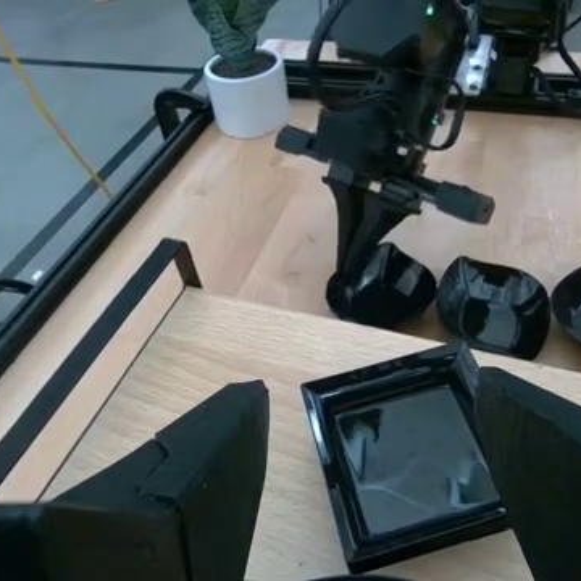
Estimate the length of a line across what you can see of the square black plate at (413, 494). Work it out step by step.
Actual size ≈ 6.5 cm
Edge pixels: (384, 361), (433, 549)
Size in the image = √((433 − 384)² + (549 − 361)²) = 194 px
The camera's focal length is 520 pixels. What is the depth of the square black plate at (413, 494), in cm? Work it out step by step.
Distance from the camera = focal length × actual size ÷ size in the image = 520 × 6.5 ÷ 194 = 17.4 cm
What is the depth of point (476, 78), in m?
0.634
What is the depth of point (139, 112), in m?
2.524
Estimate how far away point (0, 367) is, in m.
0.429
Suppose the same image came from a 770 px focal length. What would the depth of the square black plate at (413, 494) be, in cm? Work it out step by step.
Distance from the camera = focal length × actual size ÷ size in the image = 770 × 6.5 ÷ 194 = 25.8 cm
